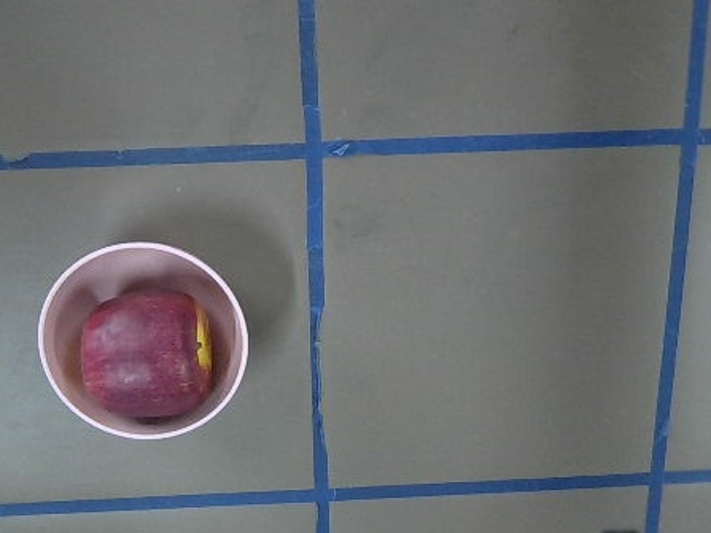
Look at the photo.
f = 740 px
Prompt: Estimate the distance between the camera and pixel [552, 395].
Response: Approximately 0.51 meters.

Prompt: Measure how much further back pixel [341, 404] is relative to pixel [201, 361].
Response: Approximately 0.08 meters.

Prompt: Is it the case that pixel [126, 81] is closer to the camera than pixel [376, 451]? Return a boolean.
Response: True

